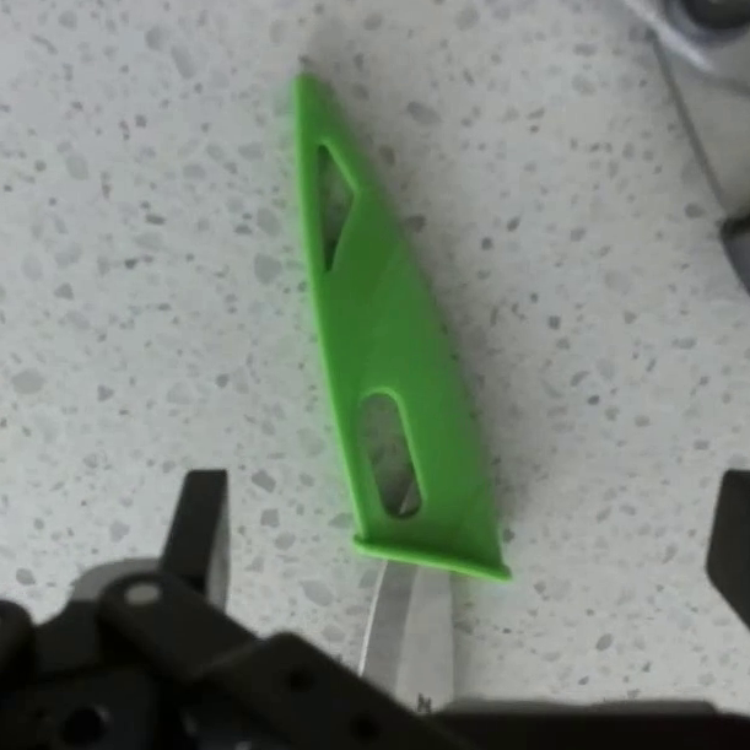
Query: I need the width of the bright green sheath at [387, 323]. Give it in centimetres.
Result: 2.5 cm
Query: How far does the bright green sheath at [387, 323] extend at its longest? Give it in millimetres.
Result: 84 mm
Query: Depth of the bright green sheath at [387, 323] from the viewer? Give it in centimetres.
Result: 16.8 cm
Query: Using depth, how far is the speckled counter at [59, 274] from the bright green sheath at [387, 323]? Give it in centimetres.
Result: 6.1 cm
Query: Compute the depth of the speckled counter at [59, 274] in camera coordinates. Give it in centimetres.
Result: 16.7 cm
